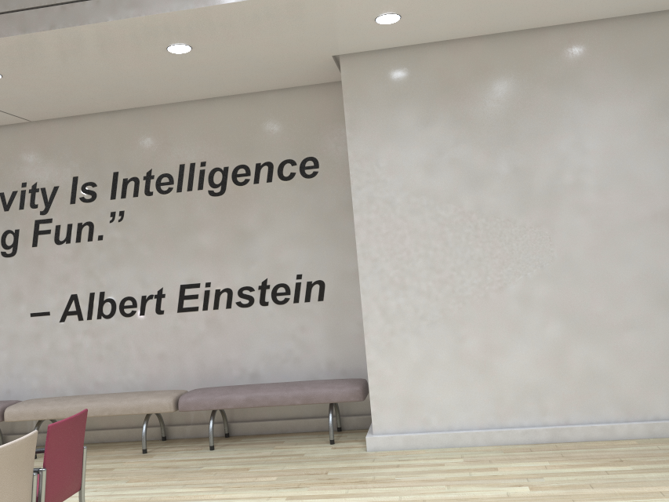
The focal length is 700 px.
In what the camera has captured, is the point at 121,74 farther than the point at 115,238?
No

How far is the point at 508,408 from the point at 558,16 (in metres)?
3.28

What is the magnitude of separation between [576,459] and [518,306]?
1.32 metres

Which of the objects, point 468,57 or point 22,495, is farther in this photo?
point 468,57

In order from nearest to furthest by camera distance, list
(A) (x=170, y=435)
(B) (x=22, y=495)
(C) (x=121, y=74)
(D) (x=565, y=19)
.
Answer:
(B) (x=22, y=495) < (D) (x=565, y=19) < (C) (x=121, y=74) < (A) (x=170, y=435)

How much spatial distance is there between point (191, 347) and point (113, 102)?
263 centimetres

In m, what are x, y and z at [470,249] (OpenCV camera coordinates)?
(1.17, -0.02, 6.03)

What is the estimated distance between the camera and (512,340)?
597 cm

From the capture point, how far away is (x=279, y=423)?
7.07 m

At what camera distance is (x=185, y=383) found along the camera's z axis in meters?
7.28

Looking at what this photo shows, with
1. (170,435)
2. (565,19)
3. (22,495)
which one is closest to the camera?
(22,495)

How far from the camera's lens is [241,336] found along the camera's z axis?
7200mm

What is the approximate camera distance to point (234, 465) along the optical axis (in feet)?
19.7

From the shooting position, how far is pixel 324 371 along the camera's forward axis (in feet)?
23.2

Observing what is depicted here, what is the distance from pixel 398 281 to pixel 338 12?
231cm

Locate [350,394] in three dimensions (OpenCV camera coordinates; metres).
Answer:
(0.15, 1.33, 6.44)

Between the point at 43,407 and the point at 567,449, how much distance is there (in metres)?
4.97

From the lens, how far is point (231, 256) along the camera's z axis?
7.23m

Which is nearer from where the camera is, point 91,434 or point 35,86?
point 35,86

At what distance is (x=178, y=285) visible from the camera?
7.30m

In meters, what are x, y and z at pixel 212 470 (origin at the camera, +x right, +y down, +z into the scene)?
(-1.05, 1.88, 5.92)

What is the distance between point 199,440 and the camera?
23.2 feet

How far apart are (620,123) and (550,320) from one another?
1.75 metres
